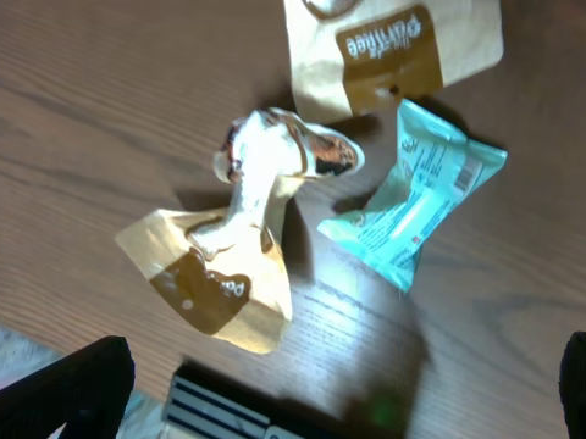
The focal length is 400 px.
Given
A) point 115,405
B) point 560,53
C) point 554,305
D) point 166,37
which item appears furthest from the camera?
point 166,37

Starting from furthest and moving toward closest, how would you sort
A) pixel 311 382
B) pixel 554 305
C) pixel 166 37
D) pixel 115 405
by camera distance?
pixel 311 382, pixel 166 37, pixel 554 305, pixel 115 405

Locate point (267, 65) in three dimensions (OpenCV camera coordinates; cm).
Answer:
(-2.0, -12.6, 32.4)

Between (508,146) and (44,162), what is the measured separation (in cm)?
42.5

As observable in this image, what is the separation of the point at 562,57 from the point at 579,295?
0.18m

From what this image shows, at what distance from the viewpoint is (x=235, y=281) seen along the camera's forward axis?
33.7 cm

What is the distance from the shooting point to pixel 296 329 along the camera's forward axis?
0.37m

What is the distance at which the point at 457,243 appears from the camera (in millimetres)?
310

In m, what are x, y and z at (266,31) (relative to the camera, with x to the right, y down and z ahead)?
(-0.021, -0.151, 0.319)

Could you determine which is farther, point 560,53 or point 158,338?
point 158,338

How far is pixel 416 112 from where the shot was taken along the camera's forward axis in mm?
274

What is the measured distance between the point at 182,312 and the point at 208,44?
0.22m

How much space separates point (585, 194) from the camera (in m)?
0.28

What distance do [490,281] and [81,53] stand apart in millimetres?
409

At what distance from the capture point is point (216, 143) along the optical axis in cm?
35.0

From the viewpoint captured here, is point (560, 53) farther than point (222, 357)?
No

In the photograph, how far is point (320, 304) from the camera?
35.5cm

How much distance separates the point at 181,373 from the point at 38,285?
189mm

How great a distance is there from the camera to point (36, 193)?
41.8cm

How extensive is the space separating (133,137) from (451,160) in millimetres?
278

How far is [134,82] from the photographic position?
361mm

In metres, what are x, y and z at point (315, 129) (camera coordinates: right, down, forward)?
(0.017, -0.064, 0.285)

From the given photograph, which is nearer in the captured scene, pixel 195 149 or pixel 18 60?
pixel 195 149
